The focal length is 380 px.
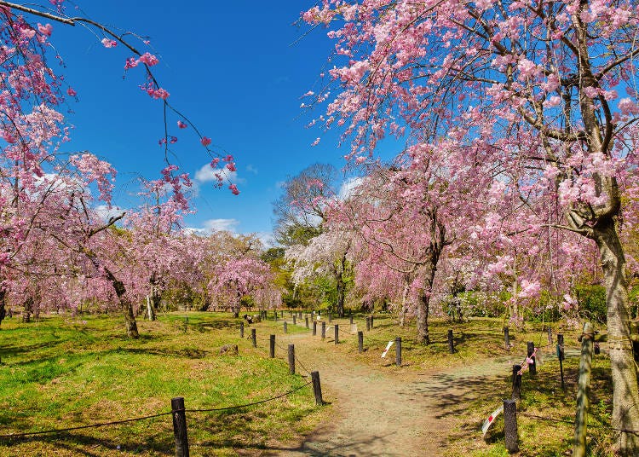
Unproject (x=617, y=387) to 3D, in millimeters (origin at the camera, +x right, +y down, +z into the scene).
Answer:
(4092, 2183, 5168)

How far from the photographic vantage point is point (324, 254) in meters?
29.1

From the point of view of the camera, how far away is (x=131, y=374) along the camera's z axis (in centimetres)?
1062

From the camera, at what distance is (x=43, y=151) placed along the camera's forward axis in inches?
432

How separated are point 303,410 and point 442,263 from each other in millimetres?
14074

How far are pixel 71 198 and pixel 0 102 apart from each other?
30.0 ft

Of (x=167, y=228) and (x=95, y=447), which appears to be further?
(x=167, y=228)

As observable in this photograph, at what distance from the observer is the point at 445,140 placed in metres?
7.68

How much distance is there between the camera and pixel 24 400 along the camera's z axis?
8.50 meters

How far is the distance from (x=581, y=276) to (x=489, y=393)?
6.24 metres

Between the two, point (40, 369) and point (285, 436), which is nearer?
point (285, 436)

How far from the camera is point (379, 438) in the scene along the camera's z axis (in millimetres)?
7051

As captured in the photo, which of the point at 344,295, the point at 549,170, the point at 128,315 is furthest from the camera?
the point at 344,295

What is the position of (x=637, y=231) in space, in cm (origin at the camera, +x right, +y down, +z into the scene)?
(1052, 10, 1244)

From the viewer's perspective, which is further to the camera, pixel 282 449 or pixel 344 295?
pixel 344 295

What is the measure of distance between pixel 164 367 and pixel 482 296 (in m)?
18.0

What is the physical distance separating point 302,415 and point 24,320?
28181 millimetres

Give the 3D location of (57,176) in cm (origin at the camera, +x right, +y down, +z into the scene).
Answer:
(-872, -172, 1252)

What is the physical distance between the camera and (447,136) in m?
7.02

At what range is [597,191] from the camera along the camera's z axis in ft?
16.7

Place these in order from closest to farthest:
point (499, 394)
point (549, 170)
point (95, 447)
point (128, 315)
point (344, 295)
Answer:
1. point (549, 170)
2. point (95, 447)
3. point (499, 394)
4. point (128, 315)
5. point (344, 295)

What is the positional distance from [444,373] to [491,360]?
7.98 ft

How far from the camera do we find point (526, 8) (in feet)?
15.3
